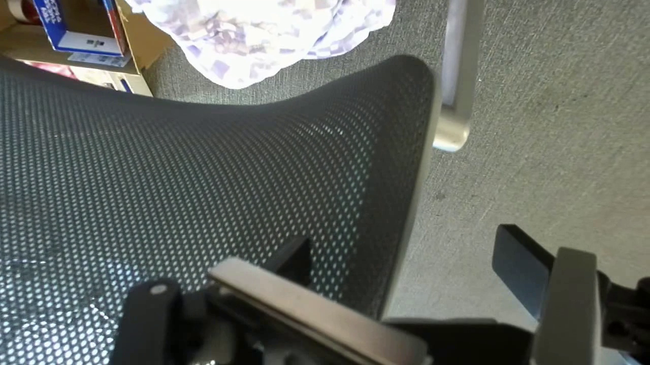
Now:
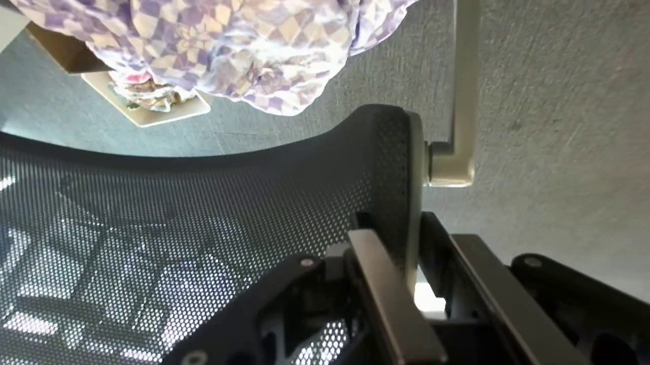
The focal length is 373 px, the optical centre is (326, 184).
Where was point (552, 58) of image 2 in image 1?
[475, 137]
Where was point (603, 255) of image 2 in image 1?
hidden
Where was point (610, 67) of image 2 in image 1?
[520, 153]
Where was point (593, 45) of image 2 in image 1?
[509, 132]
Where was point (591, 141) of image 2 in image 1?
[500, 219]
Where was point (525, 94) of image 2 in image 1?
[450, 166]
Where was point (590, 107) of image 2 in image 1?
[502, 187]
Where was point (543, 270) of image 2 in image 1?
on the gripper
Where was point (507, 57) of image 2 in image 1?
hidden
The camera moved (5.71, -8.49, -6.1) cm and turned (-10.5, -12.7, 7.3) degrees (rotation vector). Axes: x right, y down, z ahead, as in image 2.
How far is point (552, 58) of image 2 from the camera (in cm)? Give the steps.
Match in image 1: (475, 137)
Lens distortion: small
With the camera's turn undone = (475, 137) rotated by (10.5, 12.7, -7.3) degrees = (579, 26)
Parallax in y = 26 − 58 = -32 px
Pixels from centre = 26 − 184 = -158 px
Depth = (focal length × move down − pixels from centre × move ahead) ÷ parallax = (373 × (-8.49) − (-158) × (-6.1)) ÷ (-32) = (-3166.77 − 963.8) ÷ (-32) = -4130.57 ÷ (-32) = 129.1 cm
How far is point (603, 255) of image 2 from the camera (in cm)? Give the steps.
Match in image 1: hidden, so can't triangulate
Estimated depth ≈ 250.3 cm
